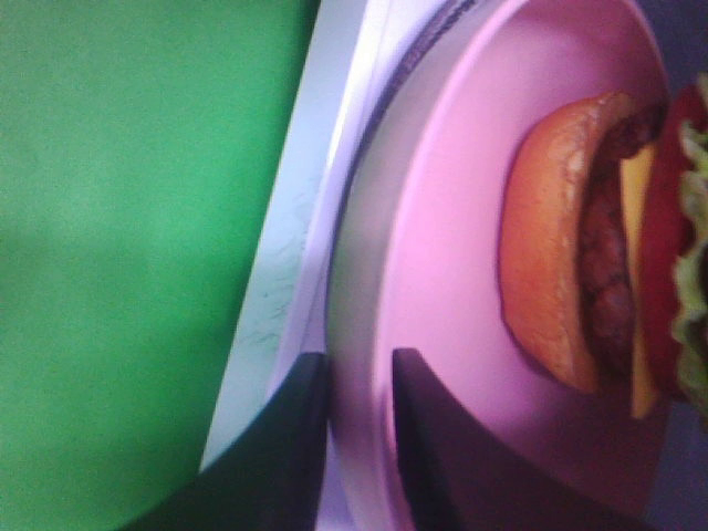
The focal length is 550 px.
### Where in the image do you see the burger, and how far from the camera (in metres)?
(597, 242), 0.170 m

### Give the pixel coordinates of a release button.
I don't see any release button in this image.

